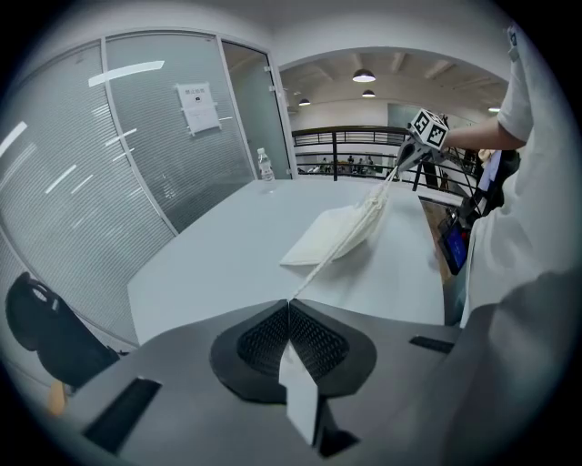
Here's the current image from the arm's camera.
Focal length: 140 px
camera proximity the point at (265, 299) vs the point at (300, 217): the point at (265, 299)
z offset the point at (359, 129) from the point at (285, 227): 44.7 inches
viewer distance to the point at (405, 250): 11.6 inches
depth at the point at (331, 224): 15.7 inches
the point at (311, 258) camera distance: 13.1 inches
range the point at (359, 129) to the point at (331, 224): 83.4 inches
